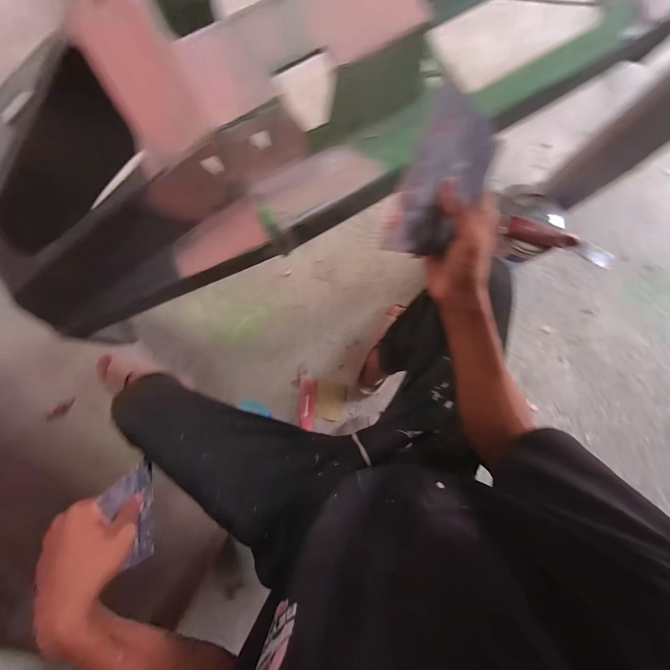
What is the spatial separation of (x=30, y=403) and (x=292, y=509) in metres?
0.96

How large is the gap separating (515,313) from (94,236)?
107.4 cm

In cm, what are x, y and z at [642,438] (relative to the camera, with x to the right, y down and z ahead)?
(108.2, 36.6, 99.6)

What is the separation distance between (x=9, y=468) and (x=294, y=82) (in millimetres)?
1141

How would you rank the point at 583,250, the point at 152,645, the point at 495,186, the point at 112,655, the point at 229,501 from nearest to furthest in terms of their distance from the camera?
1. the point at 112,655
2. the point at 152,645
3. the point at 229,501
4. the point at 583,250
5. the point at 495,186

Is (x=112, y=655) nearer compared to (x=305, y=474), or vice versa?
(x=112, y=655)

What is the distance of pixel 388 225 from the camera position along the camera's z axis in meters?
0.25

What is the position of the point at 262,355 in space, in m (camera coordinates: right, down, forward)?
(-0.232, 0.065, 0.911)

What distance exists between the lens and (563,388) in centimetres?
95.3

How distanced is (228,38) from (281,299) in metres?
0.67

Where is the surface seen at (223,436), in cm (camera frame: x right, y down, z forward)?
(-16.8, 15.4, 42.7)

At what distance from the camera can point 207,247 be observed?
0.36m

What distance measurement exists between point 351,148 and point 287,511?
0.51 metres

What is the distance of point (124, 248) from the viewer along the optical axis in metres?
0.38

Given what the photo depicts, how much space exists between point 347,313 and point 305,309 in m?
0.13

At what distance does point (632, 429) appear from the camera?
99.1 cm

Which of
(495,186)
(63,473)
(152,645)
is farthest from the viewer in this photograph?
(495,186)

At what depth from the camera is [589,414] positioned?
3.183 ft

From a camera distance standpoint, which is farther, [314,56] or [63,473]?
[63,473]

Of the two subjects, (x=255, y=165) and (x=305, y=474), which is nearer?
(x=255, y=165)

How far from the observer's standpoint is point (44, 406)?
2.921 ft

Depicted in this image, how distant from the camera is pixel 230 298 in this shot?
35.20 inches

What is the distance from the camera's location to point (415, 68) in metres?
0.29
